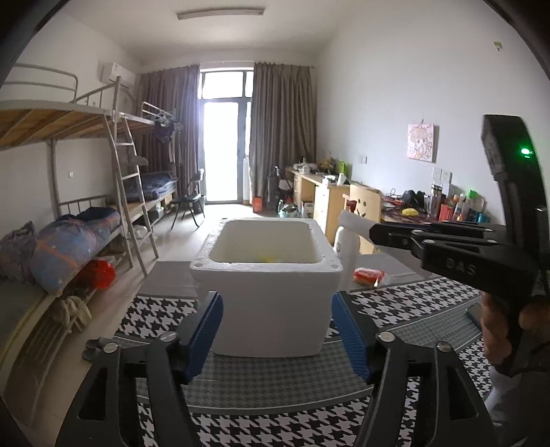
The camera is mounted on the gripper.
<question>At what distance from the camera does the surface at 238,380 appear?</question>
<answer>Around 9.7 inches.</answer>
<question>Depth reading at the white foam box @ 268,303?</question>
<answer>Around 9.3 inches.</answer>
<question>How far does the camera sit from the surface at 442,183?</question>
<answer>Around 41.9 inches.</answer>
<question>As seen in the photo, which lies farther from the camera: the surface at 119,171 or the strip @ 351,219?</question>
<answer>The surface at 119,171.</answer>
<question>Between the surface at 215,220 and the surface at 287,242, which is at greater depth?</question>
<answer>The surface at 215,220.</answer>
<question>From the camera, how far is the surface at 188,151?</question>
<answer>Around 125.7 inches.</answer>
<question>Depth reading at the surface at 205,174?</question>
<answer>Around 140.6 inches.</answer>
